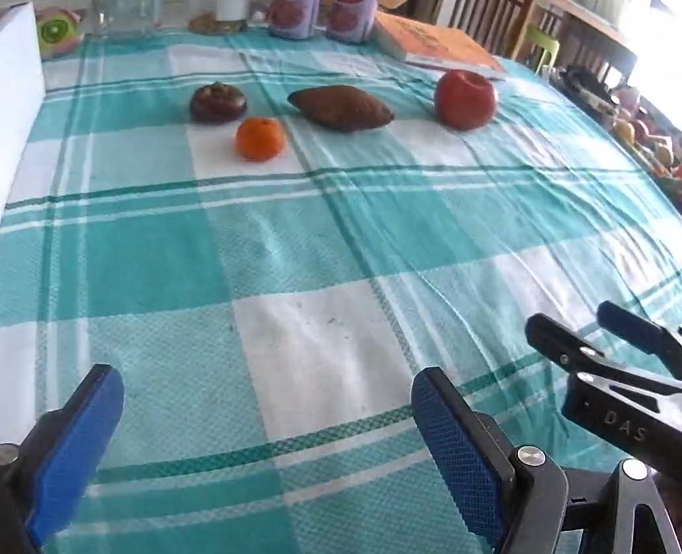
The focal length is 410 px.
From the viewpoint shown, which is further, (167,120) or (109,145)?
(167,120)

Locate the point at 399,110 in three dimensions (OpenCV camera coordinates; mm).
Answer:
(65, -168, 392)

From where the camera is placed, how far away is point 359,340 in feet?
0.68

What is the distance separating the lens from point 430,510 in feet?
0.52

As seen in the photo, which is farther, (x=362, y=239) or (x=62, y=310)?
(x=362, y=239)

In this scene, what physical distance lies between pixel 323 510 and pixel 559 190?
0.38 meters

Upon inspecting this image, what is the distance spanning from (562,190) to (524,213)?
96 millimetres

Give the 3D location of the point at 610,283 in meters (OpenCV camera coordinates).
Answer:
(0.243, 0.008, 0.307)

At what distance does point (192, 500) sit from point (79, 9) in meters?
2.84

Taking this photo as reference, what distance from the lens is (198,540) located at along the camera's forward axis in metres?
0.13

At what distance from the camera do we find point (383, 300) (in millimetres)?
227

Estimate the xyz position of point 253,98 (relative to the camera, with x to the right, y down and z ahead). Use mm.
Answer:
(-75, -161, 338)

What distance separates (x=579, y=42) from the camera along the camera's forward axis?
8.020 ft

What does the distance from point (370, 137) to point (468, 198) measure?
99 mm

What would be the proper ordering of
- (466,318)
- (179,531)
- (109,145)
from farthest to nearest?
(109,145) > (466,318) > (179,531)

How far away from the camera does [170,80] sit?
33.5cm

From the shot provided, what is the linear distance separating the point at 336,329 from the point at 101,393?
0.13 m

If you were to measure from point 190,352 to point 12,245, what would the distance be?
0.13 m

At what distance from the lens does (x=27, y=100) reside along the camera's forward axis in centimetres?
23.1

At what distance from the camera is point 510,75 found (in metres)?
0.62

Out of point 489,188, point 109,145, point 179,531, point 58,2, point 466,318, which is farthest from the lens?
point 58,2

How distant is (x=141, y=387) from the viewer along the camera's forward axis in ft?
0.53

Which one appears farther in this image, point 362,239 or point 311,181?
point 311,181
